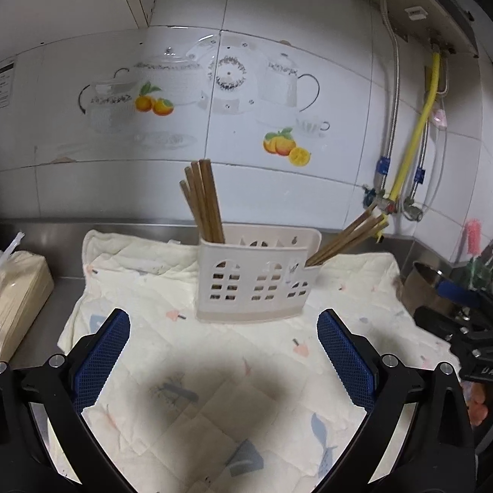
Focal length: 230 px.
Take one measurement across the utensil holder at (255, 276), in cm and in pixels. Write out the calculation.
Physical size ≈ 15.3 cm
Edge pixels: (255, 321), (261, 225)
Apparent size = √((261 − 255)² + (321 − 225)²) = 96 px
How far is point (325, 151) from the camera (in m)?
0.40
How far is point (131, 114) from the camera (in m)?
0.32
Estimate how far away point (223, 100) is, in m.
0.33
